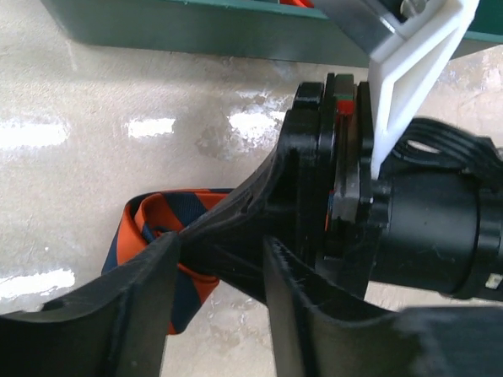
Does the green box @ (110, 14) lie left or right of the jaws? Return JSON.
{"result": "left"}

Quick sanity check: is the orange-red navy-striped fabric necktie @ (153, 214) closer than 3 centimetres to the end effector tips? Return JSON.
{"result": false}

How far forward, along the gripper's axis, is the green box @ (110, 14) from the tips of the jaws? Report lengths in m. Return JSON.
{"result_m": 0.087}

